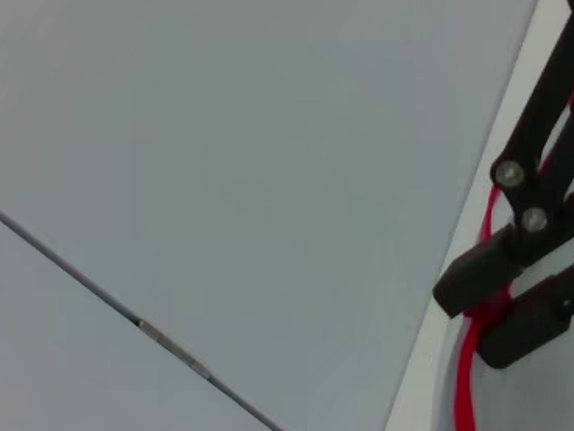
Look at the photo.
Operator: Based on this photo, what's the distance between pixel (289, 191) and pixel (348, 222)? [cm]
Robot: 4.7cm
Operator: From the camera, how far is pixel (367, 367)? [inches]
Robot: 20.9in
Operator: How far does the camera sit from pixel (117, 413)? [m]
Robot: 0.415m
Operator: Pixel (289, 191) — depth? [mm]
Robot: 502mm
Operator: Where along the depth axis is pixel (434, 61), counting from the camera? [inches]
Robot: 23.7in
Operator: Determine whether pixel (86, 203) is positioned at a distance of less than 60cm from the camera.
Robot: yes
